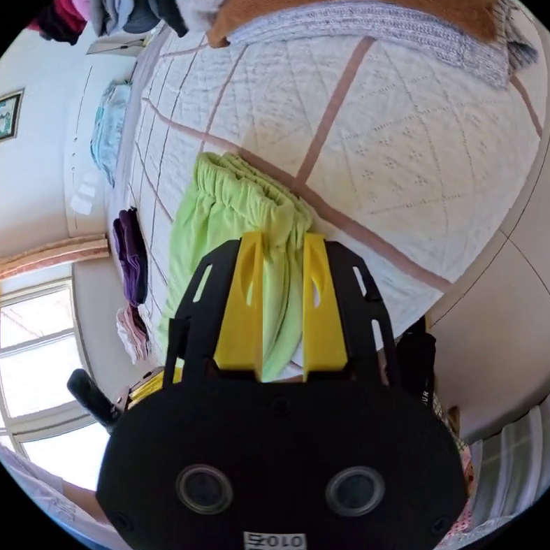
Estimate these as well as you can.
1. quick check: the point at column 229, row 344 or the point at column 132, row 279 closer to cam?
Going with the point at column 229, row 344.
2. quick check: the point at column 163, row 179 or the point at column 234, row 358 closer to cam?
Going with the point at column 234, row 358.
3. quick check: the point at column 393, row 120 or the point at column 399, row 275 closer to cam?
Going with the point at column 393, row 120.
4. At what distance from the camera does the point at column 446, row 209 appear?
It's about 3 inches away.
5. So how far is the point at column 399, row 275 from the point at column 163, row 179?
approx 15 inches
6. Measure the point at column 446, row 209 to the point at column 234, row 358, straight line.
Around 5 inches, point to point.
